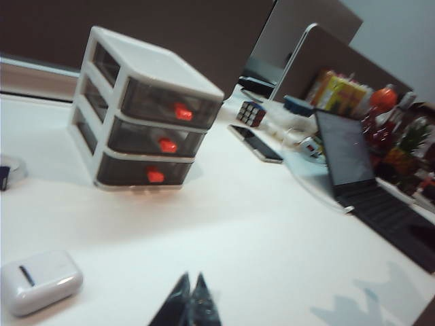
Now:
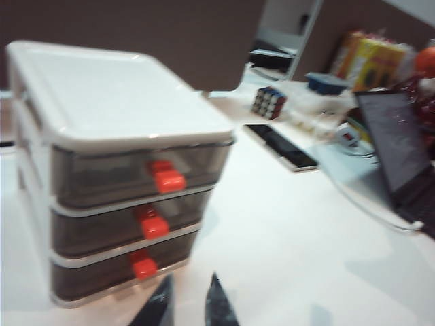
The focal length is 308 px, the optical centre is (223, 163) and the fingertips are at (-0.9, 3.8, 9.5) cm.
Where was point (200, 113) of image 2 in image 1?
[205, 84]
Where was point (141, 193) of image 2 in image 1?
[166, 119]
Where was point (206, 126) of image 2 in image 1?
[208, 90]
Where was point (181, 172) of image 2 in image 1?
[191, 110]
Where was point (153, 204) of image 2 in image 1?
[169, 132]
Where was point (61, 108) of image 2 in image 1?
[131, 61]
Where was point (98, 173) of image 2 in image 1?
[146, 98]
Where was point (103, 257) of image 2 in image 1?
[135, 158]
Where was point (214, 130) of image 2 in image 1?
[213, 93]
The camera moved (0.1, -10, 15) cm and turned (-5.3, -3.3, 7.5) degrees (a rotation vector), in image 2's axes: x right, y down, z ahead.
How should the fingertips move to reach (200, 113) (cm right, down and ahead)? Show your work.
In image 1: (205, 84)
Lens distortion: small
Corrected for the turn = (205, 84) rotated by (5.3, 3.3, -7.5) degrees = (210, 55)
Shift in y = 55 - 113 = -58 px
Pixels from centre = 55 - 163 = -108 px
Depth = (focal length * move down - pixels from centre * move ahead) / shift = (308 * (-10) - (-108) * 15) / (-58) = (-3080 - (-1620)) / (-58) = -1460 / (-58) = 25.2 cm
Right of the camera = (x - centre x) * depth / focal length = (200 - 223) * 25.2 / 308 = -1.9 cm
Down from the camera = (y - centre y) * depth / focal length = (113 - 163) * 25.2 / 308 = -4.1 cm
Offset = (right, down, depth) - fingertips = (-1.9, -4.1, 25.2) - (-0.9, 3.8, 9.5) = (-1.0, -7.9, 15.7) cm
Would the fingertips close on that exact spot? no
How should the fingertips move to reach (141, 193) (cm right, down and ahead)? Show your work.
In image 1: (166, 119)
Lens distortion: small
Corrected for the turn = (166, 119) rotated by (5.3, 3.3, -7.5) degrees = (176, 97)
Shift in y = 97 - 193 = -96 px
Pixels from centre = 97 - 163 = -66 px
Depth = (focal length * move down - pixels from centre * move ahead) / shift = (308 * (-10) - (-66) * 15) / (-96) = (-3080 - (-990)) / (-96) = -2090 / (-96) = 21.8 cm
Right of the camera = (x - centre x) * depth / focal length = (141 - 223) * 21.8 / 308 = -5.8 cm
Down from the camera = (y - centre y) * depth / focal length = (193 - 163) * 21.8 / 308 = 2.1 cm
Offset = (right, down, depth) - fingertips = (-5.8, 2.1, 21.8) - (-0.9, 3.8, 9.5) = (-4.9, -1.7, 12.3) cm
Would the fingertips close on that exact spot? no
